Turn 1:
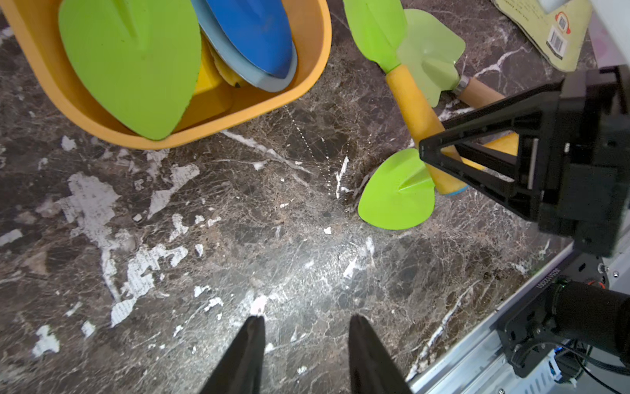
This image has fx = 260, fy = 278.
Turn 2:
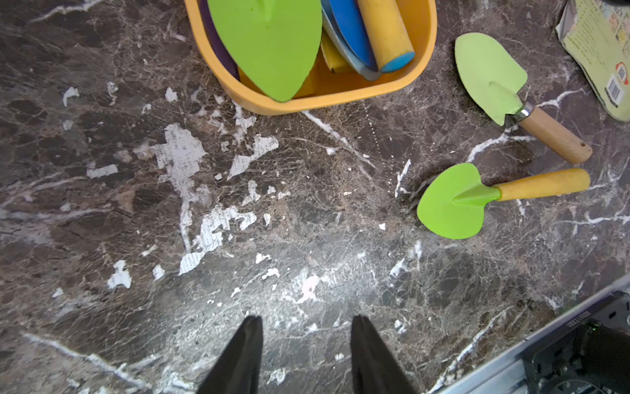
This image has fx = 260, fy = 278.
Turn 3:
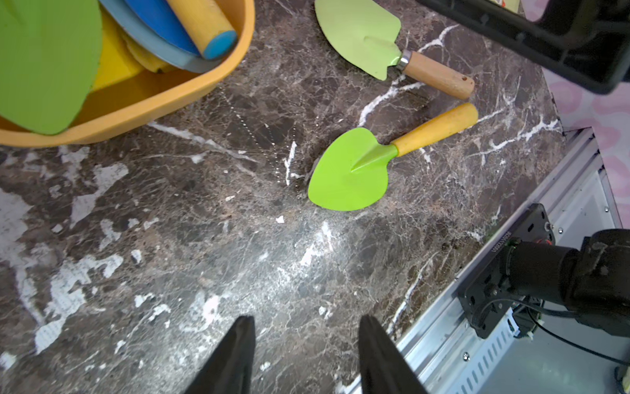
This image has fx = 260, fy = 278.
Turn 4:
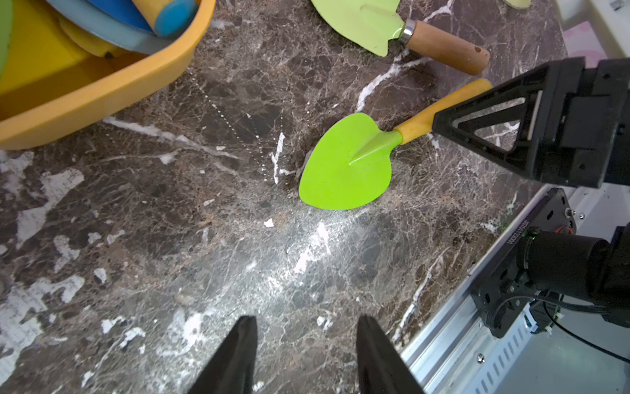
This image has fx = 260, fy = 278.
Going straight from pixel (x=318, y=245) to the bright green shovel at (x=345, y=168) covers 0.064 m.
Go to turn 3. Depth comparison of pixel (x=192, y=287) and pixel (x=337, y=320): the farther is pixel (x=337, y=320).
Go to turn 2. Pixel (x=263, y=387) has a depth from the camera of 0.219 m.
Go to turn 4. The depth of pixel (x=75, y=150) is 0.150 m.
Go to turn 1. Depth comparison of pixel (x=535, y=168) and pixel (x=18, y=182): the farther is pixel (x=18, y=182).
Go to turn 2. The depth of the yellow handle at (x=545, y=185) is 0.287 m.
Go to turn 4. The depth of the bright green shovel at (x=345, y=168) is 0.218 m.
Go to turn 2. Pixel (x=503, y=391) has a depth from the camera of 0.314 m.
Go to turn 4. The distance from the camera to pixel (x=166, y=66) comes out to 0.116 m.
